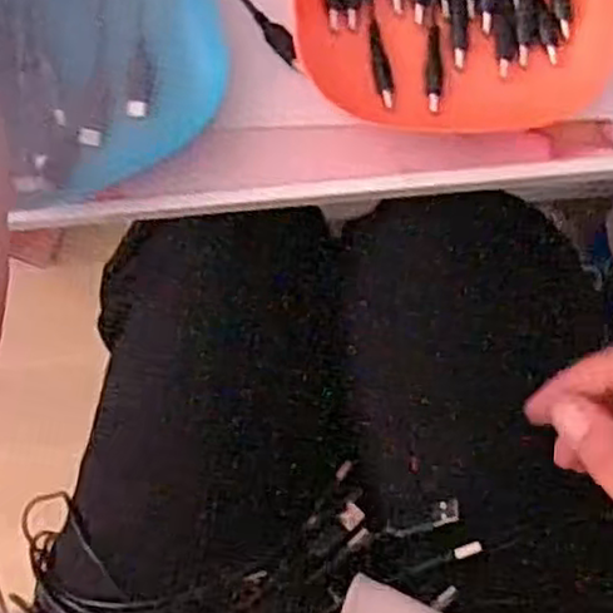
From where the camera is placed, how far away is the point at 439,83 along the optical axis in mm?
378

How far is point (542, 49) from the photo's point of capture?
0.374 metres

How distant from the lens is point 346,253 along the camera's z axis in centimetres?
46.1

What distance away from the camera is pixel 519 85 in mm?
375

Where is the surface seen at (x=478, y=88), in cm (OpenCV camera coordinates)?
(7.7, -9.7, 37.7)

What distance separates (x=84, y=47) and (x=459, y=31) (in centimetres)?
16.9

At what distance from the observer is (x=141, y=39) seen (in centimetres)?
39.1

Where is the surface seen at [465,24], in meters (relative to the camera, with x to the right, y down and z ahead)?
(0.072, -0.127, 0.379)

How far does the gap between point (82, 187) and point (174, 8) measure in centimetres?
9.2

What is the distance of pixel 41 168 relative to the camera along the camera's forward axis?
387mm

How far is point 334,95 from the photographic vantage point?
36.8 centimetres

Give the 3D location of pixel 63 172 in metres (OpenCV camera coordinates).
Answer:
(-0.108, -0.060, 0.387)

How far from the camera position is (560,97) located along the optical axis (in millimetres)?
368

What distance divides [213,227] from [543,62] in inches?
7.63

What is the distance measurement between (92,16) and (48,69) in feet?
0.101

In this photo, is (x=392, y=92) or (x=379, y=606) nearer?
(x=379, y=606)

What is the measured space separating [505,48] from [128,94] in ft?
0.561

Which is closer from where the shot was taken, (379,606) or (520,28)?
(379,606)

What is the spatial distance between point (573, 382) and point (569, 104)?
0.408ft

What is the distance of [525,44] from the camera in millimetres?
375
